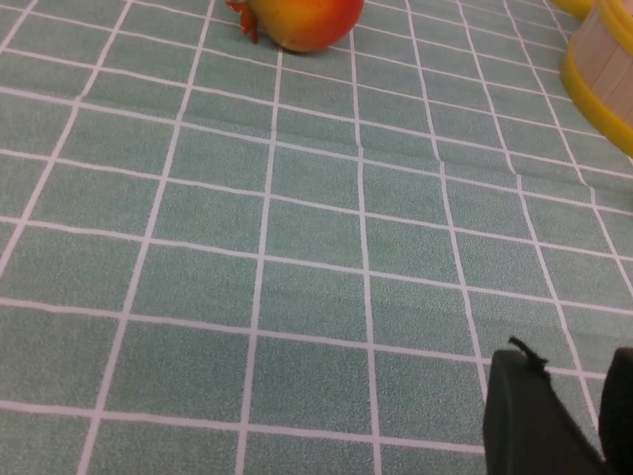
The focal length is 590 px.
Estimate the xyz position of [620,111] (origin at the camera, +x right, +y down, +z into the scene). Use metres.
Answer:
(0.202, -0.083, 0.390)

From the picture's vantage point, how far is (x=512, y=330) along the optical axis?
10.40 inches

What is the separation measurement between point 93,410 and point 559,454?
0.156m

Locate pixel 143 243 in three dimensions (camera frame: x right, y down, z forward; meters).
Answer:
(-0.071, 0.002, 0.248)

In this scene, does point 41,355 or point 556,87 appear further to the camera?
point 556,87

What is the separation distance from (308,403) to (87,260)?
10.2cm

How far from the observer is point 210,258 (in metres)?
0.251

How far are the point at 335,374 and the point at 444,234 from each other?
0.349 feet

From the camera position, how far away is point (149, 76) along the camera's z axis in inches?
12.92

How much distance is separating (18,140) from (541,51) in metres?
0.390

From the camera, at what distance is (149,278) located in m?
0.236

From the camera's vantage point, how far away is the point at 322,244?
0.272 m

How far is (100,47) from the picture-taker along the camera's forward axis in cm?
33.6

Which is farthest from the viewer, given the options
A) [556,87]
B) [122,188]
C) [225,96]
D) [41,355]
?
[556,87]

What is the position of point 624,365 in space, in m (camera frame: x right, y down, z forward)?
(0.055, 0.023, 0.104)

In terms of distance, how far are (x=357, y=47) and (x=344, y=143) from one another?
0.109 metres

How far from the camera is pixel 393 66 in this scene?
0.405m

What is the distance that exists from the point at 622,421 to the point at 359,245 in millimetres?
181

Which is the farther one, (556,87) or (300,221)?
(556,87)

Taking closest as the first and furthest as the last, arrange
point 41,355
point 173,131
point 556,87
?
point 41,355 < point 173,131 < point 556,87

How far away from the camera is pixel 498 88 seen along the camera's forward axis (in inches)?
16.52

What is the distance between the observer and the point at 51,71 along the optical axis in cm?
31.1
